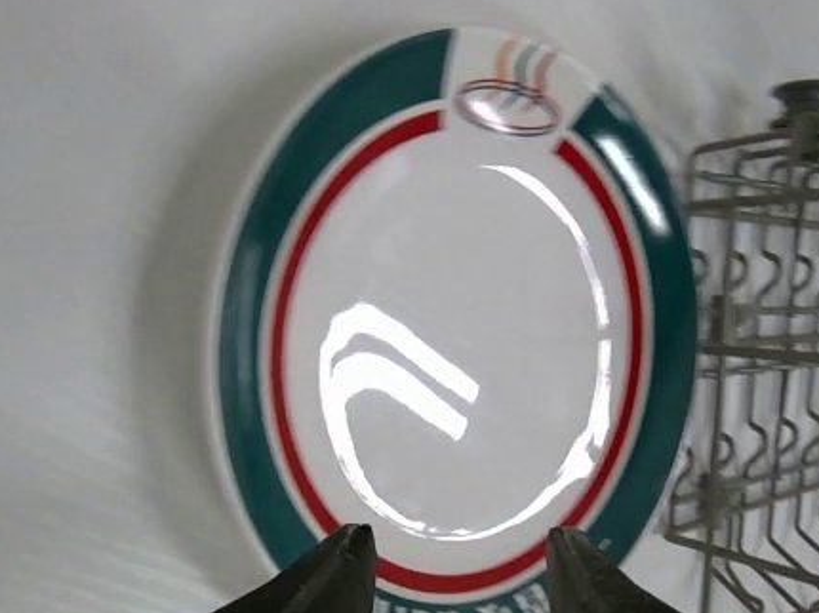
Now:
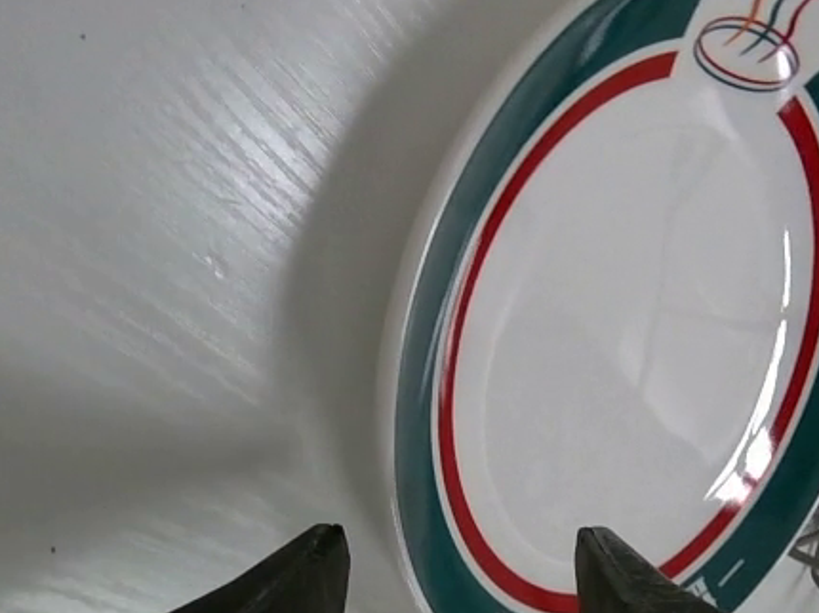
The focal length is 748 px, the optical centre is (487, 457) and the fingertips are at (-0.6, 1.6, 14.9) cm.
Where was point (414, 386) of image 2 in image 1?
[237, 388]
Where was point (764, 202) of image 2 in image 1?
[567, 228]
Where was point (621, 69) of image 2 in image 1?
[388, 128]
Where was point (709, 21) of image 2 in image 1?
[462, 84]
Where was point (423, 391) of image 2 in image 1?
[251, 394]
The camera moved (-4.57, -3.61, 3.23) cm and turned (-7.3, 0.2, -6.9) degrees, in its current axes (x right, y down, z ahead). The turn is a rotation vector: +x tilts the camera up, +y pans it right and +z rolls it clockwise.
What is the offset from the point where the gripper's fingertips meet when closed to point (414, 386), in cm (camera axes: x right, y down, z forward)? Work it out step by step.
Same point in image 1: (237, 388)
Lens distortion: small
Corrected for the turn = (237, 388) rotated by (7.3, -0.2, 6.9) degrees = (245, 260)
Disparity in x = 245 − 414 = -169 px
Pixels from centre = 245 − 487 = -242 px
Depth = (focal length × move right − pixels from centre × move ahead) / disparity = (748 × (-4.57) − (-242) × 3.23) / (-169) = (-3418.36 − (-781.66)) / (-169) = -2636.7 / (-169) = 15.6 cm
Right of the camera = (x − centre x) × depth / focal length = (414 − 487) × 15.6 / 748 = -1.5 cm
Down from the camera = (y − centre y) × depth / focal length = (386 − 457) × 15.6 / 748 = -1.5 cm
From the fingertips = (right, down, depth) − fingertips = (-1.5, -1.5, 15.6) − (-0.6, 1.6, 14.9) = (-0.9, -3.1, 0.7) cm
If I closed now, would that point be between the fingertips? no
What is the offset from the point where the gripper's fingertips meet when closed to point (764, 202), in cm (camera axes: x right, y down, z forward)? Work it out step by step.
Same point in image 1: (567, 228)
Lens distortion: small
Corrected for the turn = (567, 228) rotated by (7.3, -0.2, 6.9) degrees = (602, 131)
Disparity in x = 602 − 764 = -162 px
Pixels from centre = 602 − 487 = 115 px
Depth = (focal length × move right − pixels from centre × move ahead) / disparity = (748 × (-4.57) − 115 × 3.23) / (-162) = (-3418.36 − 371.45) / (-162) = -3789.81 / (-162) = 23.4 cm
Right of the camera ≈ 8.8 cm
Down from the camera ≈ -8.1 cm
From the fingertips = (right, down, depth) − fingertips = (8.8, -8.1, 23.4) − (-0.6, 1.6, 14.9) = (9.4, -9.7, 8.5) cm
If I closed now, would that point be between the fingertips? no
